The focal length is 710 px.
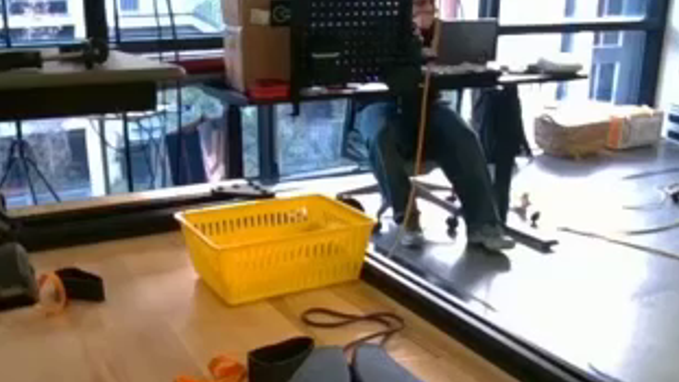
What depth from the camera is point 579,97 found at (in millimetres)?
5081

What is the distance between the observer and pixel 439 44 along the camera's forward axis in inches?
118.21

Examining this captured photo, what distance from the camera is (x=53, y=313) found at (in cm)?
55.8

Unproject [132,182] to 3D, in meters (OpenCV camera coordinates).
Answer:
(-0.924, -0.037, 3.111)

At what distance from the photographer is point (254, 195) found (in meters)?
0.85

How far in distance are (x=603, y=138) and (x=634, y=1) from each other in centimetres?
96.5

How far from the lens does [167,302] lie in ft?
1.93

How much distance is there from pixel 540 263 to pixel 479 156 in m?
0.53

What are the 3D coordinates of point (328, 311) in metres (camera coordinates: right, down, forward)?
(-0.009, 0.098, 0.571)

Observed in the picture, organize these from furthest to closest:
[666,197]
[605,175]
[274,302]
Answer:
[605,175] > [666,197] > [274,302]

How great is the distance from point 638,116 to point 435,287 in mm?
4840

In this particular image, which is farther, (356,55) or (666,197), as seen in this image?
(666,197)

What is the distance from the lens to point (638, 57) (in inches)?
204.87

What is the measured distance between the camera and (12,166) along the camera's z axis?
2.92m

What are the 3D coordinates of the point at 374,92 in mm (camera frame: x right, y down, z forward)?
(123, -357, 2684)

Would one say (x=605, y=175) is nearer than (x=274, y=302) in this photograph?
No

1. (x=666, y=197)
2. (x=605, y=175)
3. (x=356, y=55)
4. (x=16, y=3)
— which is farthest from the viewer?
(x=605, y=175)

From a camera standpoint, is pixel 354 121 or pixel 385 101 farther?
pixel 354 121

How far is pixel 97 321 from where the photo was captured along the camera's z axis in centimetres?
54.6

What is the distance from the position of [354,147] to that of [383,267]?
2920 millimetres

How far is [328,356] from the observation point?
97 mm

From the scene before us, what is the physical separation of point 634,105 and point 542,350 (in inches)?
204.96

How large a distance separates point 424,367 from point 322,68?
209.4 centimetres
